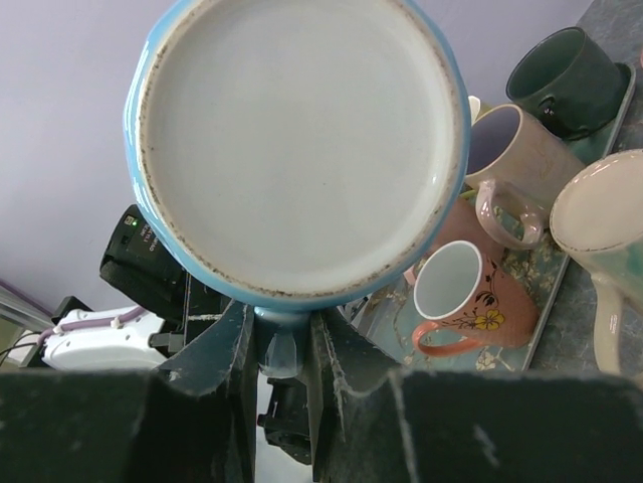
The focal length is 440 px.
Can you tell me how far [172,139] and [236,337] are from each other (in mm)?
45

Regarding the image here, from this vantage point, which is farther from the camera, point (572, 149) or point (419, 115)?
point (572, 149)

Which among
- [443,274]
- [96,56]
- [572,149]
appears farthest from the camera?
[96,56]

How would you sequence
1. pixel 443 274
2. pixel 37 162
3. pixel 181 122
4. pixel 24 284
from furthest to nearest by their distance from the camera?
pixel 24 284, pixel 37 162, pixel 443 274, pixel 181 122

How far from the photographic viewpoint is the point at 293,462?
0.669 m

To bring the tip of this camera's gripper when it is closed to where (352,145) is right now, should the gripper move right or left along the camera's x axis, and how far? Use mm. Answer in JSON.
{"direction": "right", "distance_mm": 19}

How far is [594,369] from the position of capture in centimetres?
37.3

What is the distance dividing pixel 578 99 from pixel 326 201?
0.472 meters

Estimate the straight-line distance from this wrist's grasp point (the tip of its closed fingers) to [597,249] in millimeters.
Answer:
208

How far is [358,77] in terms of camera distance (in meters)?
0.093

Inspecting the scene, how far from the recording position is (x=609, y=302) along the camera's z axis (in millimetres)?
290

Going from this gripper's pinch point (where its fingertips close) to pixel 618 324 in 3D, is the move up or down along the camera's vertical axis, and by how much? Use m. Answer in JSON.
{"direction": "down", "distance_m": 0.036}

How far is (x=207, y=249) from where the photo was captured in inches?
3.67

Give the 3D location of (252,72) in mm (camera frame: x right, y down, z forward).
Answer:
(-15, -35, 90)

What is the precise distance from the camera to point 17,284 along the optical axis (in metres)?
0.704

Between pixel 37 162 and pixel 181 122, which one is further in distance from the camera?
pixel 37 162

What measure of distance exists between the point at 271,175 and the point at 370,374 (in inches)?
1.80

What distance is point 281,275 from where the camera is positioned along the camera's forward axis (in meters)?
0.098

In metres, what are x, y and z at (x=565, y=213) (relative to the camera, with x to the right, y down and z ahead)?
(0.160, -0.018, 0.298)

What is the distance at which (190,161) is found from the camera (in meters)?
0.091

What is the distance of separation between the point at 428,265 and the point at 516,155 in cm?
13.1

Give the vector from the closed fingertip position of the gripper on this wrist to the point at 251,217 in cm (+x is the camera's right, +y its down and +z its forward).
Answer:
(-0.3, -2.2, -5.4)

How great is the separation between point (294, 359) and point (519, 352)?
379 mm

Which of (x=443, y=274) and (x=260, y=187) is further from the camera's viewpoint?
(x=443, y=274)

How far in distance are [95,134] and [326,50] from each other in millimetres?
657

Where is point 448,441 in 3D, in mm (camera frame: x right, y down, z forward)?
(9, 14, 32)

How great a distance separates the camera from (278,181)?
0.094 metres
